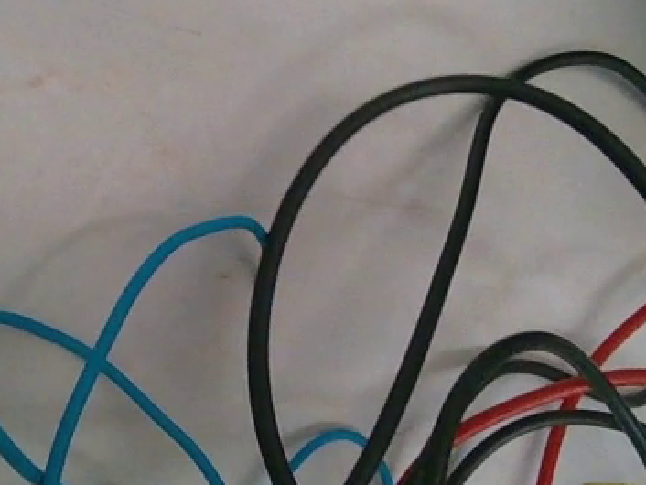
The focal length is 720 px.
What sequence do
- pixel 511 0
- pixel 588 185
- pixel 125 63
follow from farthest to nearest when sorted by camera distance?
1. pixel 588 185
2. pixel 511 0
3. pixel 125 63

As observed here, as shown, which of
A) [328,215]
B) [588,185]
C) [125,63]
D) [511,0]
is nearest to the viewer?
[125,63]

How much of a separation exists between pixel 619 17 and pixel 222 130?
0.113m

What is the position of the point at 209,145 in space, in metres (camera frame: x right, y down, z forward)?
(-0.018, -0.016, 0.115)

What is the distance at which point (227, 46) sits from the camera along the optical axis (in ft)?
0.380

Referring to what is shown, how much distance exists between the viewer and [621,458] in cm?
19.4

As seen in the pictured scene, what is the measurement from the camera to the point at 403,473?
14.5 cm

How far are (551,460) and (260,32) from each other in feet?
0.377

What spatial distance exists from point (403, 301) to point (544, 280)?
0.044 m

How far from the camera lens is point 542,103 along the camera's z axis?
15.6 cm

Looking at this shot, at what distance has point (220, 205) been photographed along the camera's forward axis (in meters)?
0.117

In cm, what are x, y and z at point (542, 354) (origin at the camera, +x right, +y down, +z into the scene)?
(4.9, 2.5, 16.9)

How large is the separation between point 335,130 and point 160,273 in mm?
40

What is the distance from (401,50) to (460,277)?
0.155 ft

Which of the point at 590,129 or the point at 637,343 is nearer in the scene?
the point at 590,129

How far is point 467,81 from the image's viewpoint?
0.145m

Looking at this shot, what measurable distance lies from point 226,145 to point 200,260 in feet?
0.063

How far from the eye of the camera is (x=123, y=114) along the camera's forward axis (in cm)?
10.5

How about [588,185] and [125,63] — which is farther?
[588,185]

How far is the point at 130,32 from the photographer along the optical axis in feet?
0.346

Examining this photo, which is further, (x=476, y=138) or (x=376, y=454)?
(x=476, y=138)

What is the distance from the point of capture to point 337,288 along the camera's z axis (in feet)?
0.436

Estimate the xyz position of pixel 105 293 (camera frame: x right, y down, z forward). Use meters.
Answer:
(-0.033, 0.008, 0.105)
